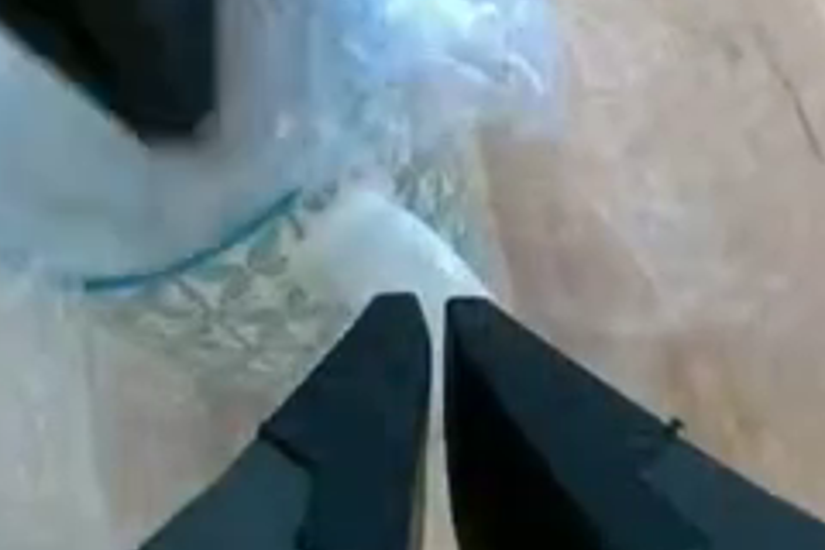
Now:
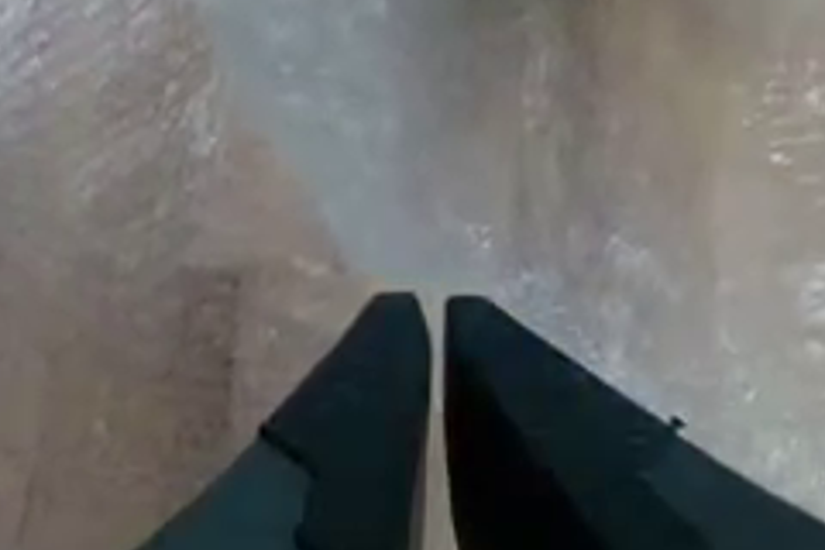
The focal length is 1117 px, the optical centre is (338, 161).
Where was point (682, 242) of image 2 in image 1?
out of view
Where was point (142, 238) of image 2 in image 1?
out of view
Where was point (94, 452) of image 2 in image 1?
out of view
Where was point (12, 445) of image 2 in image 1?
out of view
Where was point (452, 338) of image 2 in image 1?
on the gripper
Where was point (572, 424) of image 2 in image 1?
on the gripper
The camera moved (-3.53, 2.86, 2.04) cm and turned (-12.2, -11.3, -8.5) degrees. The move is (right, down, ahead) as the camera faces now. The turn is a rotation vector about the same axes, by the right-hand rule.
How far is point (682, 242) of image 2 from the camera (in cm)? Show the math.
Match in image 1: out of view, so can't triangulate
Estimated depth ≈ 23.5 cm
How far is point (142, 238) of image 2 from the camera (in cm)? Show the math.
Match in image 1: out of view, so can't triangulate
Estimated depth ≈ 29.9 cm
